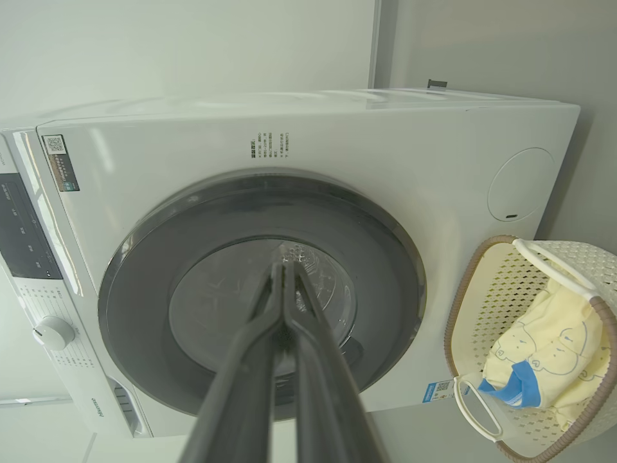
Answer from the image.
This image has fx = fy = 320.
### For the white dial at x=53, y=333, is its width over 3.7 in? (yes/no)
no

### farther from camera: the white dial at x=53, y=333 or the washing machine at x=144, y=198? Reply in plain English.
Comparing the washing machine at x=144, y=198 and the white dial at x=53, y=333, the more distant object is the white dial.

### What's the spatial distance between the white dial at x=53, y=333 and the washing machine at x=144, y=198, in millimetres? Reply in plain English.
Between the white dial at x=53, y=333 and the washing machine at x=144, y=198, the distance is 251 mm.

